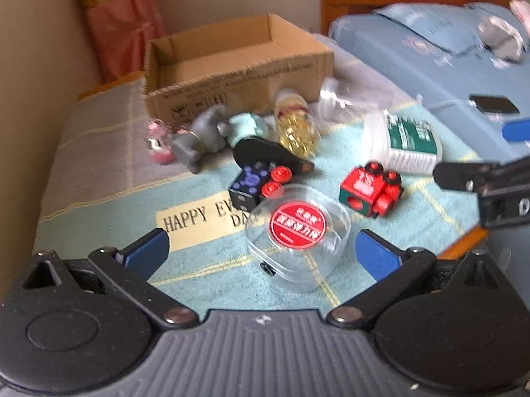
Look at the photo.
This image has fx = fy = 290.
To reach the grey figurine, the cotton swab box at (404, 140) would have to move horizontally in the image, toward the left.
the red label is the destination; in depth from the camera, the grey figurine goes closer
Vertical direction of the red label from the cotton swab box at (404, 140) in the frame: down
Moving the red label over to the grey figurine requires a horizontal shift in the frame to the left.
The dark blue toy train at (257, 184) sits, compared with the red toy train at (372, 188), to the left in the photo.
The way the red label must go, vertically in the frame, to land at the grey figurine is up.
